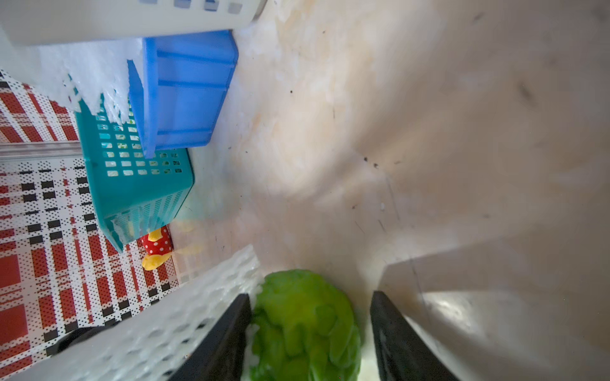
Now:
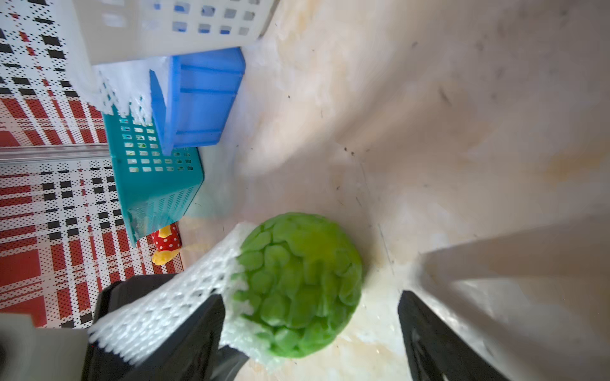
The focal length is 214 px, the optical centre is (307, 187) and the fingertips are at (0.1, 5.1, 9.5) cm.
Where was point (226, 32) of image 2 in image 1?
[212, 9]
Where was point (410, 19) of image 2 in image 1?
out of view
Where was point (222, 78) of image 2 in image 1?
[210, 69]
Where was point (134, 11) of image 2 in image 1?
out of view
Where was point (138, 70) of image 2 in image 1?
[108, 58]
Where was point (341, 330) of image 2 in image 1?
out of view
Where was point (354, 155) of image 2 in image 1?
[377, 167]
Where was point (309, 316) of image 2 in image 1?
out of view
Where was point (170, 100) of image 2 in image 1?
[147, 95]
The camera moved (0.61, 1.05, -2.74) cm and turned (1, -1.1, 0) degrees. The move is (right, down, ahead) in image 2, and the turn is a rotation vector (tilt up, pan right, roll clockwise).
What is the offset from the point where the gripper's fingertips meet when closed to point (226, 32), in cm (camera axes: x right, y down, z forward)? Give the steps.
In image 1: (212, 9)
Lens distortion: small, but non-square pixels can throw off triangulation
Depth ≈ 14.2 cm
Right of the camera ≈ -5.4 cm
Down from the camera ≈ -9.6 cm
Offset = (right, down, depth) - fingertips = (-5.4, -9.6, 14.2) - (0.1, 5.1, 9.5) = (-5.5, -14.7, 4.7) cm
If I closed now, would that point be between the fingertips? no
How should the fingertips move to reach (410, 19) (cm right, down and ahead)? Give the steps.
In image 1: out of view, so can't triangulate
Depth ≈ 8.8 cm
Right of the camera ≈ 4.3 cm
Down from the camera ≈ -6.5 cm
Offset = (right, down, depth) - fingertips = (4.3, -6.5, 8.8) - (0.1, 5.1, 9.5) = (4.2, -11.6, -0.7) cm
If I closed now, would that point be between the fingertips? no
